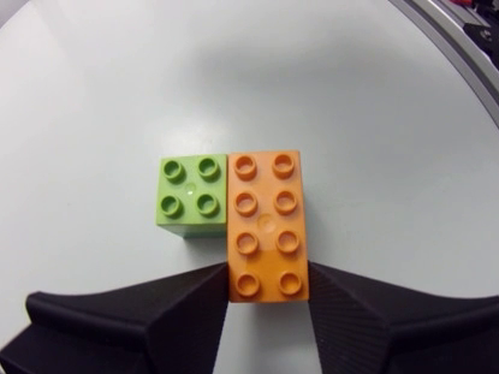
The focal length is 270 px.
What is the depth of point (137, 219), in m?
0.15
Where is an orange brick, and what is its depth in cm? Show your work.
Location: (267, 212)
Opposite edges: (262, 152), (269, 300)
Apparent size = √((269 − 262)² + (300 − 152)²) = 148 px
Physical size ≈ 6.3 cm
Distance = focal length × physical size / apparent size = 270 × 6.3 / 148 = 11.5 cm
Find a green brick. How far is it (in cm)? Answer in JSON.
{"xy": [191, 203], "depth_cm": 11.4}
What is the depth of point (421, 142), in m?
0.17
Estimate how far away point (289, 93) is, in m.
0.18
